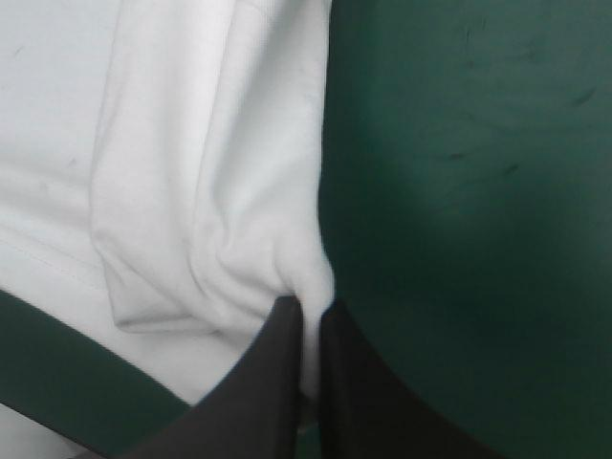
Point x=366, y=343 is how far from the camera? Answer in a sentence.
The depth of point x=366, y=343 is 9.3 centimetres.
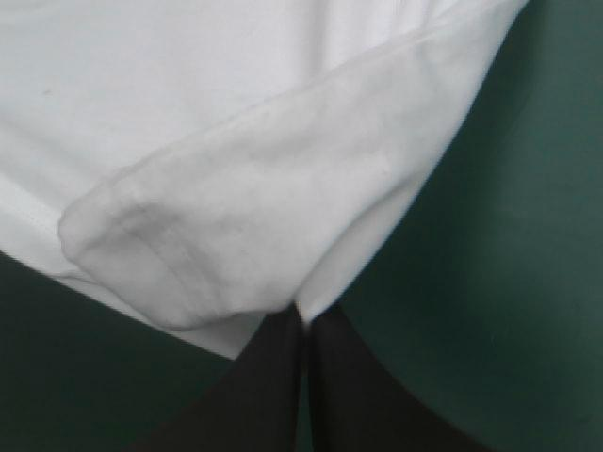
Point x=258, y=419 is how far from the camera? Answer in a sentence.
The depth of point x=258, y=419 is 6.7 centimetres.
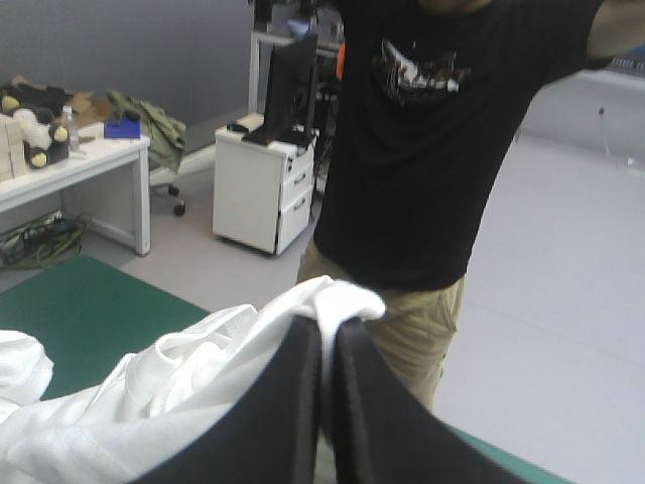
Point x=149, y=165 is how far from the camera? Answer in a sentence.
The depth of point x=149, y=165 is 317.3 centimetres.
